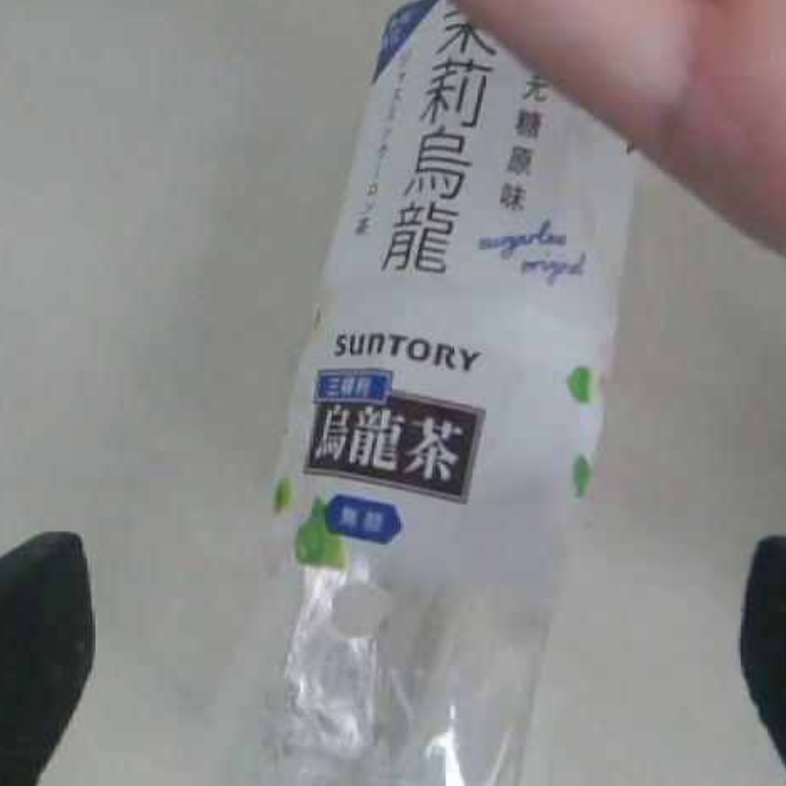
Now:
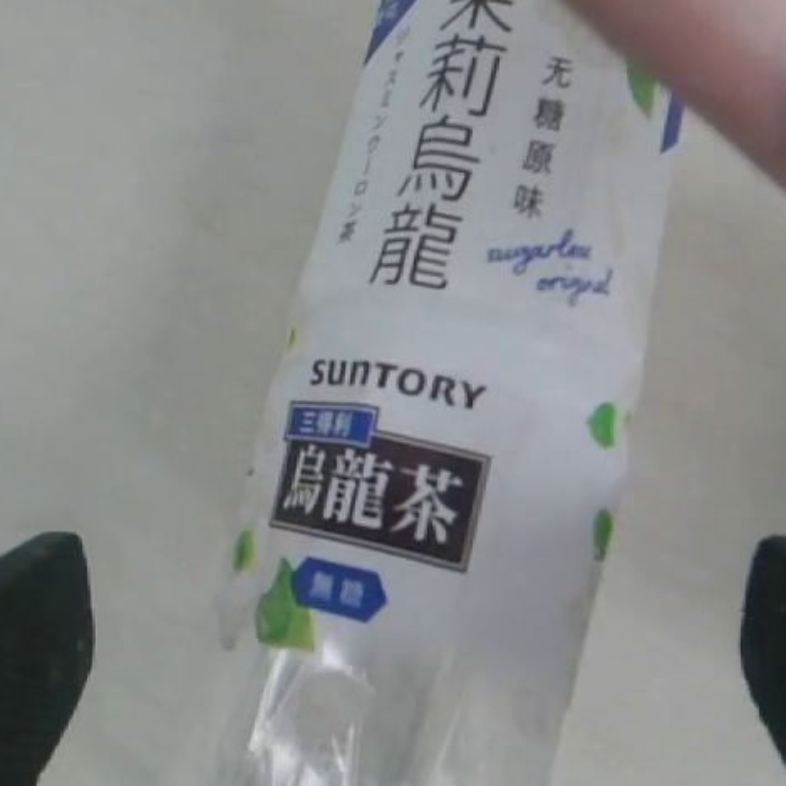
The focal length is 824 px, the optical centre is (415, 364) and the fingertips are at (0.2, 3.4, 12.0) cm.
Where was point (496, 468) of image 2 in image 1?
[489, 419]
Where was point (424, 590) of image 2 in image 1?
[432, 518]
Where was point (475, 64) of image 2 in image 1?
[465, 83]
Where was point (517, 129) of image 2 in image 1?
[501, 137]
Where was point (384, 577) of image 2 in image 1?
[399, 508]
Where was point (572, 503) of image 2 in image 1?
[554, 449]
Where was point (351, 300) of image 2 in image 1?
[367, 284]
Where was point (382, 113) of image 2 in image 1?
[389, 125]
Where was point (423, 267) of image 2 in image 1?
[426, 255]
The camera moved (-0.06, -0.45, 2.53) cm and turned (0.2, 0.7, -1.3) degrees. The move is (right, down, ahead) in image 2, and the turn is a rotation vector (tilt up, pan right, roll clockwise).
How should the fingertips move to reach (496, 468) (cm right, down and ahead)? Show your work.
In image 1: (489, 419)
Lens distortion: small
Without the rotation = (489, 419) rotated by (-0.2, -0.7, 1.3) degrees = (478, 423)
Parallax in y = 423 − 468 = -45 px
Pixels from centre = 423 − 364 = 59 px
Depth = (focal length × move down − pixels from centre × move ahead) / parallax = (824 × (-0.45) − 59 × 2.53) / (-45) = (-370.8 − 149.27) / (-45) = -520.07 / (-45) = 11.6 cm
Right of the camera = (x − centre x) × depth / focal length = (496 − 415) × 11.6 / 824 = 1.1 cm
Down from the camera = (y − centre y) × depth / focal length = (468 − 364) × 11.6 / 824 = 1.5 cm
From the fingertips = (right, down, depth) − fingertips = (1.1, 1.5, 11.6) − (0.2, 3.4, 12.0) = (0.9, -1.9, -0.4) cm
Between the fingers? no
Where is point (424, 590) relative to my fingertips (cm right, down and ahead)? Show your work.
In image 1: (432, 518)
Lens distortion: small
Without the rotation = (432, 518) rotated by (-0.2, -0.7, 1.3) degrees = (418, 521)
Parallax in y = 521 − 590 = -69 px
Pixels from centre = 521 − 364 = 157 px
Depth = (focal length × move down − pixels from centre × move ahead) / parallax = (824 × (-0.45) − 157 × 2.53) / (-69) = (-370.8 − 397.21) / (-69) = -768.01 / (-69) = 11.1 cm
Right of the camera = (x − centre x) × depth / focal length = (424 − 415) × 11.1 / 824 = 0.1 cm
Down from the camera = (y − centre y) × depth / focal length = (590 − 364) × 11.1 / 824 = 3.0 cm
From the fingertips = (right, down, depth) − fingertips = (0.1, 3.0, 11.1) − (0.2, 3.4, 12.0) = (-0.1, -0.4, -0.9) cm
Between the fingers? yes
